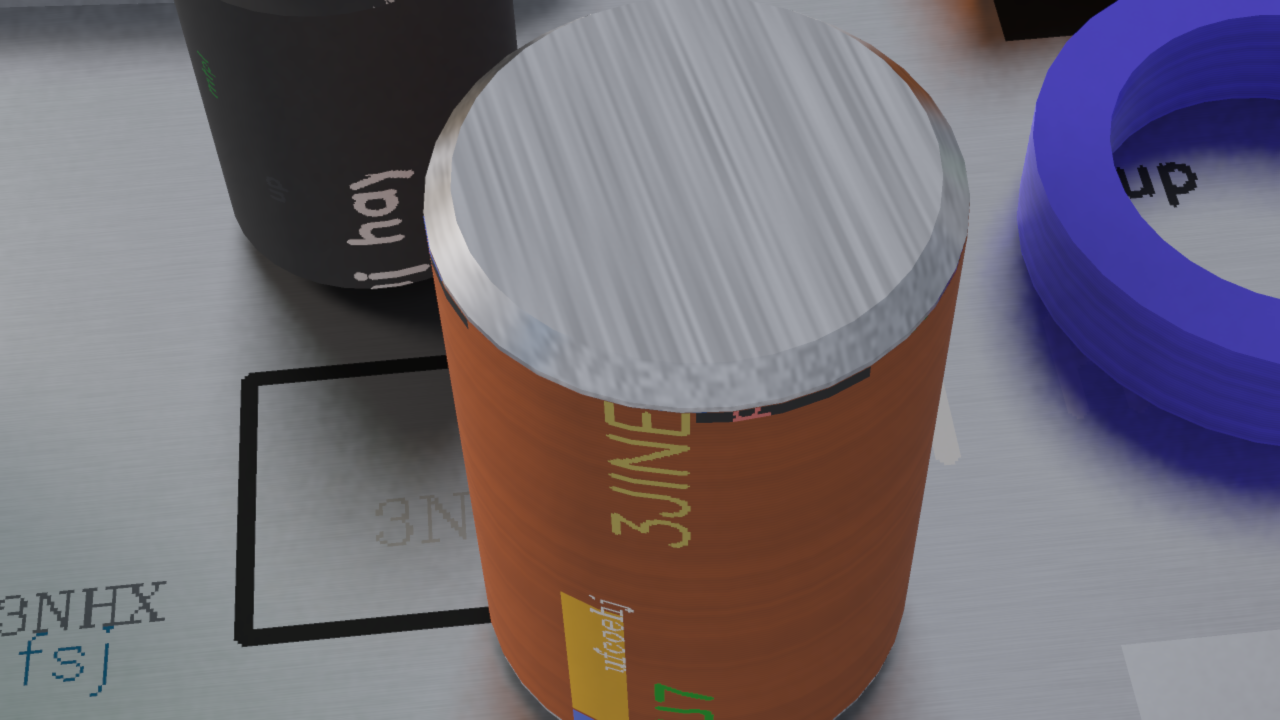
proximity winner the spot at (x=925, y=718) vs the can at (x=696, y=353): the can at (x=696, y=353)
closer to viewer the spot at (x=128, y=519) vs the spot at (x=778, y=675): the spot at (x=778, y=675)
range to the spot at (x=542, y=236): 0.26 meters
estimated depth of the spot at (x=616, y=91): 0.27 meters
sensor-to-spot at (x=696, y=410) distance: 0.25 meters
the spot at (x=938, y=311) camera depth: 0.26 meters
